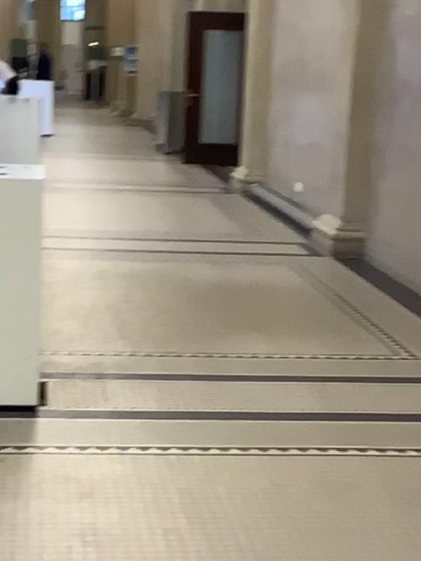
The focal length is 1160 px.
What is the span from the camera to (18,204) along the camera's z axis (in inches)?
186

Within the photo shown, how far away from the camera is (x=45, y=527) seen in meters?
3.74

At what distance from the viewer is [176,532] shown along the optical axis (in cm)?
376

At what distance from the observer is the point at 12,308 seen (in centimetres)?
482
